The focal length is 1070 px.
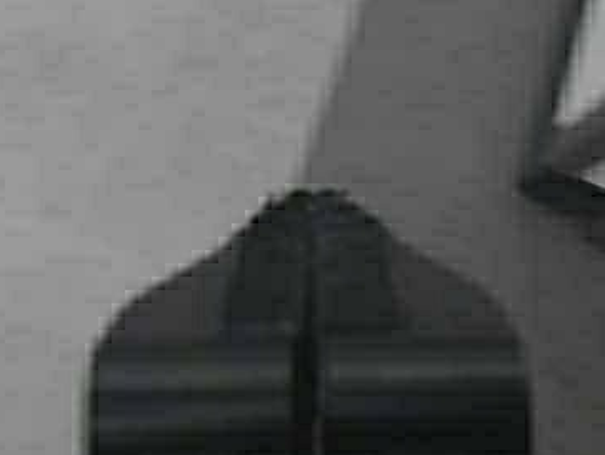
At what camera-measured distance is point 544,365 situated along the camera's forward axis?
104.2 centimetres

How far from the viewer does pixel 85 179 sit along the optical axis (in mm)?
993

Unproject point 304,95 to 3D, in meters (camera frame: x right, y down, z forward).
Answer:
(0.002, -0.130, 1.053)

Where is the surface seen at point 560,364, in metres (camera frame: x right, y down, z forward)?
(0.257, 0.137, 1.068)

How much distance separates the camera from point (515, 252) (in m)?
1.090

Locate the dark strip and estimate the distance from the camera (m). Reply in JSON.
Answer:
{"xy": [479, 34], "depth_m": 1.120}

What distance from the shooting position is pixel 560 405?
1047 millimetres

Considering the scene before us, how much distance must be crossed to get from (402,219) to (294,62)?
0.619 feet

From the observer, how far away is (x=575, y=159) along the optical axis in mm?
1013

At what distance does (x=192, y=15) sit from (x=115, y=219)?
0.214m

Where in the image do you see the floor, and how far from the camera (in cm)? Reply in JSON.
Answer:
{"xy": [30, 34], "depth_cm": 100.2}

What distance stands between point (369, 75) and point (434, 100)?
0.075 meters

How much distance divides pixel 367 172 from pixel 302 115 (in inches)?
3.40

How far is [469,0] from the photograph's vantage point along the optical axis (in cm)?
112.3

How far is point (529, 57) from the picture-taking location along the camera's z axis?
110.5 cm

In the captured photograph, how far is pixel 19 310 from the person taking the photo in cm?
96.2
